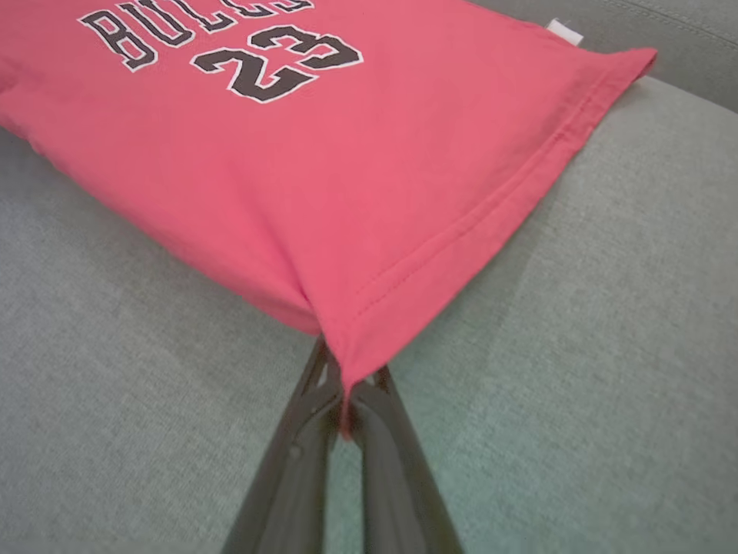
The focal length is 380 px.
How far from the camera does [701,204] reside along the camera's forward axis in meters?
0.23

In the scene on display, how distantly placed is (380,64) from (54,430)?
259 mm

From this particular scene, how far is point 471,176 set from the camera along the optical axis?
195mm

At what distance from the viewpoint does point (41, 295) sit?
19.0 cm

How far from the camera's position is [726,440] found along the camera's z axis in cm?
16.7

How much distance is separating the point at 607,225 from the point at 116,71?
0.28m

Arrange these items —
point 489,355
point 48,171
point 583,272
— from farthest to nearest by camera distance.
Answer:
1. point 48,171
2. point 583,272
3. point 489,355

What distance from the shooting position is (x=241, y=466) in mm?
155

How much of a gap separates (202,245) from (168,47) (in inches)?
5.72

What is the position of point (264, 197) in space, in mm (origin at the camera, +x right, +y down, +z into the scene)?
(-47, -35, 170)

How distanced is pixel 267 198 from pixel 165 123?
0.245 feet

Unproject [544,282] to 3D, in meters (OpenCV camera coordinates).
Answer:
(0.088, 0.003, 0.196)

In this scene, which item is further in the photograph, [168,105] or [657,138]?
[657,138]

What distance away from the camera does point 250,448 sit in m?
0.16

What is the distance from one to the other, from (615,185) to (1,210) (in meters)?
0.37

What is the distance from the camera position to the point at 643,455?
162 mm

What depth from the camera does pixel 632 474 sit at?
6.24 inches

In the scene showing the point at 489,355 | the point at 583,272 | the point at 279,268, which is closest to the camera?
the point at 279,268

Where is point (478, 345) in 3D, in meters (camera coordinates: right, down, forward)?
(0.051, 0.033, 0.180)

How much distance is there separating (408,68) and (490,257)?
4.86 inches

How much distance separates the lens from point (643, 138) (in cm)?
24.9

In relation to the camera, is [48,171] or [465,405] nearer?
[465,405]
